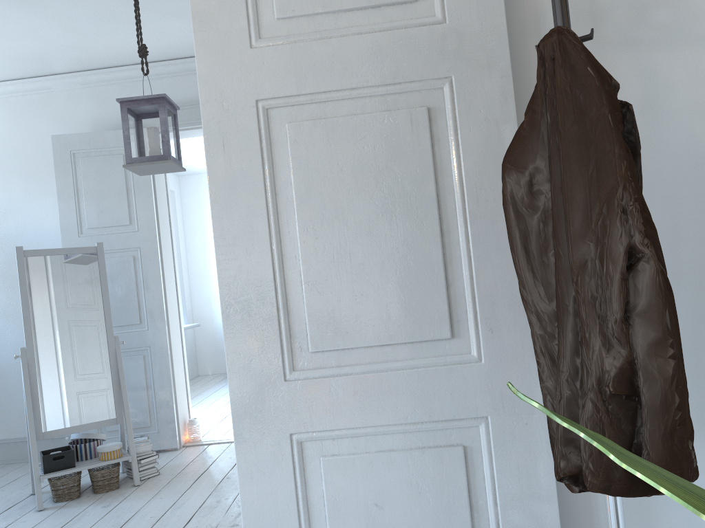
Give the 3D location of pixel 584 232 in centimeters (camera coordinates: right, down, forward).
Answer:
(34, -6, 89)

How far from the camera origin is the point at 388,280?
1.29m

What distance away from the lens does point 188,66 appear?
4.42 meters

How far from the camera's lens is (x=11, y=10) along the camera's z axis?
136 inches

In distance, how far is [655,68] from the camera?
1340mm

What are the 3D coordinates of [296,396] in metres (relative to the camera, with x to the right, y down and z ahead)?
(-0.12, 0.26, 1.30)

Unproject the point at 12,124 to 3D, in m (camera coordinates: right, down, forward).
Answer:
(-2.55, -1.13, 4.58)

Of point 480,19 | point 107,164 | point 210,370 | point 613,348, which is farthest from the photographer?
point 210,370

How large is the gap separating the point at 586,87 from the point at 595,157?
0.11 m

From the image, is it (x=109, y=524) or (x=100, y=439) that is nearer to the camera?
(x=109, y=524)

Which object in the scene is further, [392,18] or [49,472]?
[49,472]

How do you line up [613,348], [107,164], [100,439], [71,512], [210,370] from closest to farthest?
[613,348] → [71,512] → [100,439] → [107,164] → [210,370]

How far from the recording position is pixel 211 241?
28.0ft

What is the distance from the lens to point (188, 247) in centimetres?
854

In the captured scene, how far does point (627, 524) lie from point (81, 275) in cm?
338

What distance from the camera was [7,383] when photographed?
4569mm

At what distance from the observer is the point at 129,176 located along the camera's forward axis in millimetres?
4410

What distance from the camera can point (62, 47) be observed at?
401 centimetres

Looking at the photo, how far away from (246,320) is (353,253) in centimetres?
27

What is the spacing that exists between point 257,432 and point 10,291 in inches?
159

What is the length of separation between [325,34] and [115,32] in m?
3.13

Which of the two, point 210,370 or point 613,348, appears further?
point 210,370

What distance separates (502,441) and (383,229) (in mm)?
507
